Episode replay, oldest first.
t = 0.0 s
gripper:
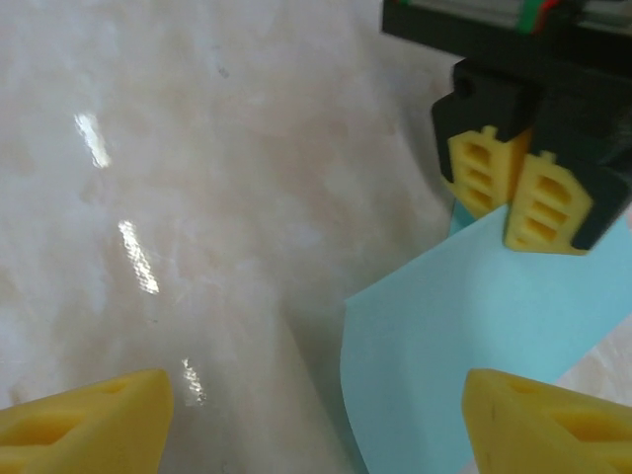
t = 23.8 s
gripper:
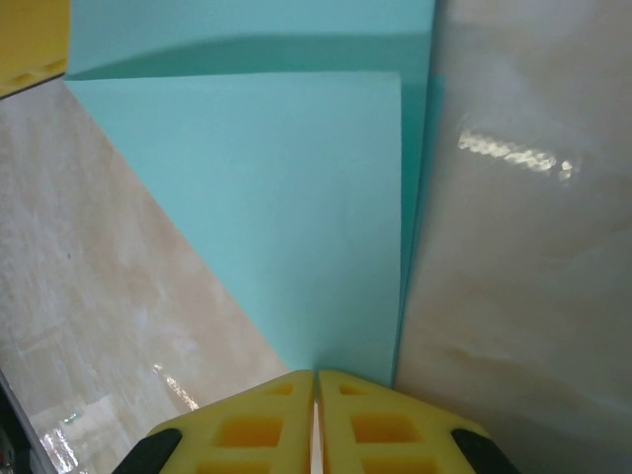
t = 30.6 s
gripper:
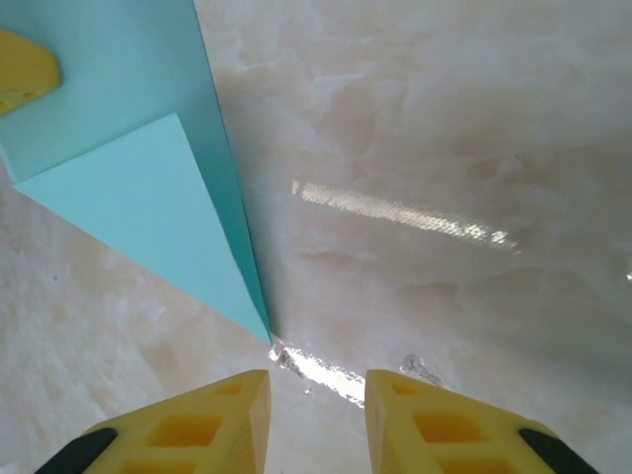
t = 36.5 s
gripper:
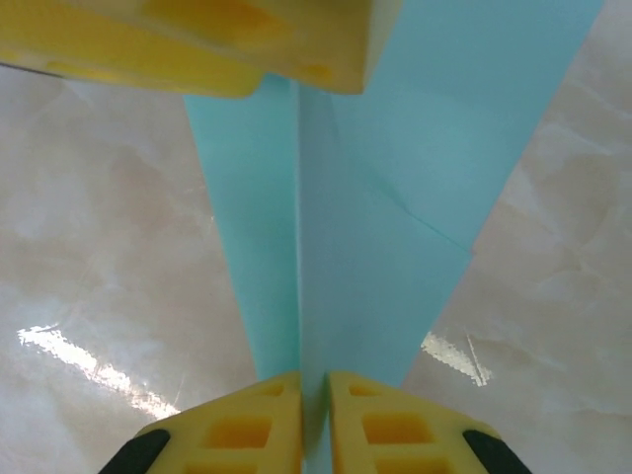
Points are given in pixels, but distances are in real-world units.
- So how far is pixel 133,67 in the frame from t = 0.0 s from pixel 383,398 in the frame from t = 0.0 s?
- 0.143 m.
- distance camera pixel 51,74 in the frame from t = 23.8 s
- 0.109 m.
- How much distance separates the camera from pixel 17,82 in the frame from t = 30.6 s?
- 0.135 m.
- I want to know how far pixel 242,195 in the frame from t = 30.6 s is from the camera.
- 0.164 m.
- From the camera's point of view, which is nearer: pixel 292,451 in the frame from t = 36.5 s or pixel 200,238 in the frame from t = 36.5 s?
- Pixel 292,451 in the frame from t = 36.5 s.
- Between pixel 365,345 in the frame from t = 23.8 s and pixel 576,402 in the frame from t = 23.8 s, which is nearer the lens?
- Pixel 576,402 in the frame from t = 23.8 s.
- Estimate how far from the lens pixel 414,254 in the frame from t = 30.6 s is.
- 0.129 m.
